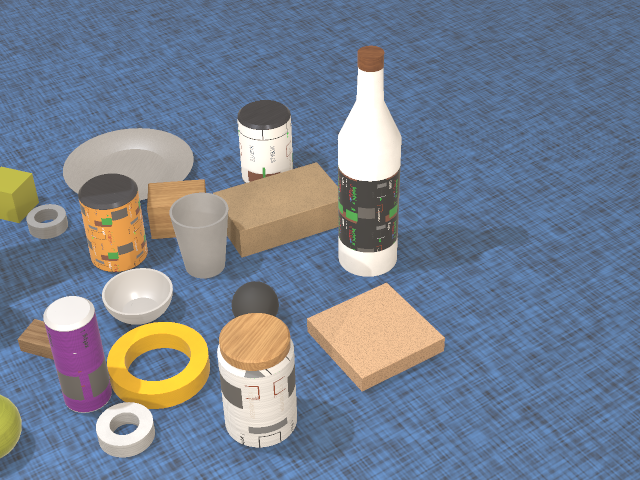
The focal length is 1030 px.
Operator: what is distance of the surface at [349, 186] to the camera
1) 1.23 metres
2) 0.85 metres
Robot: 1) 1.23 metres
Operator: Camera-to-cup seen at [204, 240] range?
1) 0.43 metres
2) 2.17 metres
3) 0.74 metres
4) 1.27 metres
Robot: 4) 1.27 metres
Operator: Please tell me the depth of the cube seen at [16, 194] as seen from the camera.
1) 1.39 metres
2) 0.66 metres
Robot: 1) 1.39 metres
Operator: How far are the cube seen at [16, 194] and the cup seen at [204, 240] from each other?
1) 0.14 metres
2) 0.06 metres
3) 0.03 metres
4) 0.30 metres
Robot: 4) 0.30 metres
